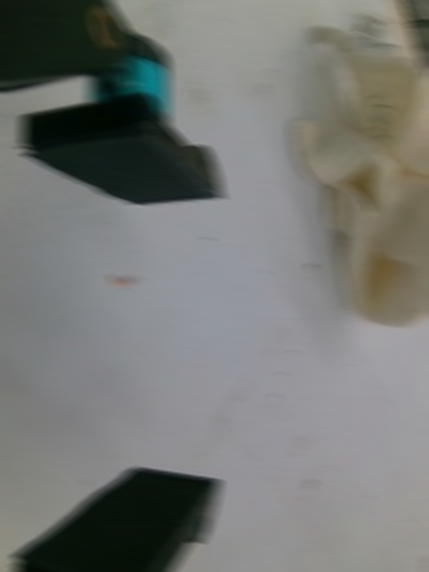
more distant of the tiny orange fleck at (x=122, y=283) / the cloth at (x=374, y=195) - the cloth
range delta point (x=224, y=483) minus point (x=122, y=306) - 3.4 cm
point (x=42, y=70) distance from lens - 5.1 cm
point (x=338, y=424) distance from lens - 27.9 cm
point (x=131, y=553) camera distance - 7.3 cm
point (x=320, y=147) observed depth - 25.5 cm
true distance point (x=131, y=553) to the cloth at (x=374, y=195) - 24.4 cm
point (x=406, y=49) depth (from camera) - 37.0 cm
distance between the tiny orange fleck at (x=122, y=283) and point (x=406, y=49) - 36.9 cm
